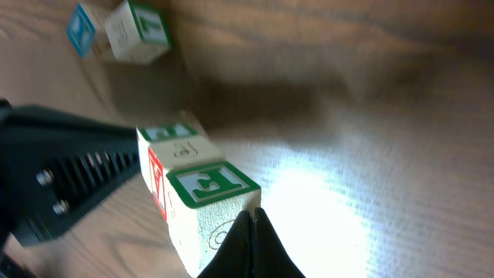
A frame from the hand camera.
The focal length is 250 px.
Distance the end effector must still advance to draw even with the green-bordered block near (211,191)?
0.013 metres.
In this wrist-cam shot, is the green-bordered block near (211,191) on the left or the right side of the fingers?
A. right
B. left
B
